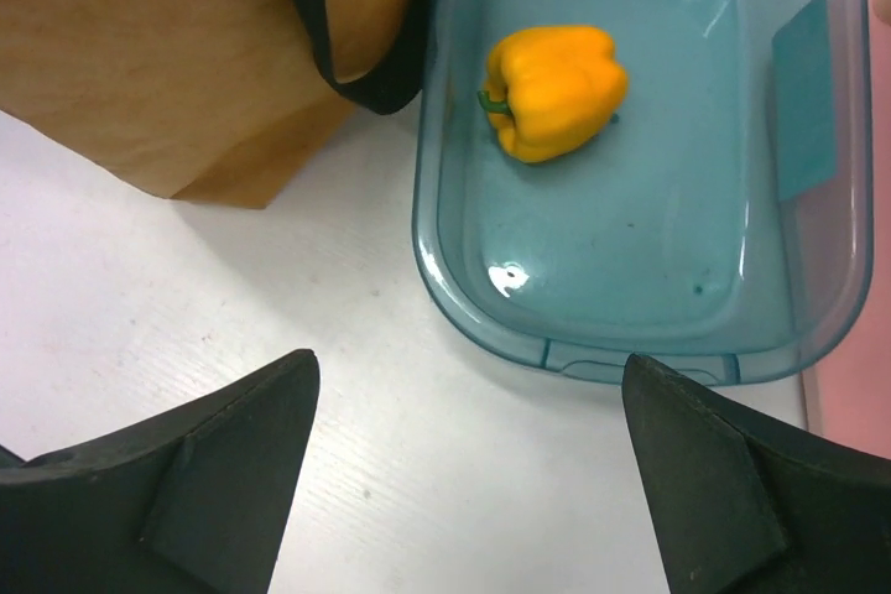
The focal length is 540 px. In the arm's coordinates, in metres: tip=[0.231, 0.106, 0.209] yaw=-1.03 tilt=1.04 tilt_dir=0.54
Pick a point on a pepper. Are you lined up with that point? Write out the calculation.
Pepper: at (555, 89)
Where the gripper would land if it went straight down: (470, 378)
Offset right in the image ≈ 0.049 m
Offset up in the image ≈ 0.167 m
Image right, in the arm's axes = (cos(yaw), sin(yaw)) = (cos(-1.03), sin(-1.03)) = (0.515, -0.857)
Image up, in the arm's axes = (-sin(yaw), cos(yaw)) = (0.857, 0.515)
Move = offset right × image right + offset up × image up = 0.049 × (0.515, -0.857) + 0.167 × (0.857, 0.515) = (0.168, 0.044) m
New position = tip + move = (0.231, 0.106) + (0.168, 0.044) = (0.399, 0.150) m
Length of the move = √(0.168² + 0.044²) = 0.174 m
Lined up (within 0.02 m)? 0.174 ≥ 0.02, so no
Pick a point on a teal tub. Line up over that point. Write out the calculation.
Teal tub: at (652, 248)
Where the gripper would land if it went straight down: (470, 378)
Offset right in the image ≈ 0.126 m
Offset up in the image ≈ 0.090 m
Image right, in the arm's axes = (cos(yaw), sin(yaw)) = (cos(-1.03), sin(-1.03)) = (0.515, -0.857)
Image up, in the arm's axes = (-sin(yaw), cos(yaw)) = (0.857, 0.515)
Move = offset right × image right + offset up × image up = 0.126 × (0.515, -0.857) + 0.090 × (0.857, 0.515) = (0.142, -0.062) m
New position = tip + move = (0.231, 0.106) + (0.142, -0.062) = (0.373, 0.044) m
Length of the move = √(0.142² + (-0.062)²) = 0.155 m
Lined up to begin with (within 0.02 m)? 0.155 ≥ 0.02, so no
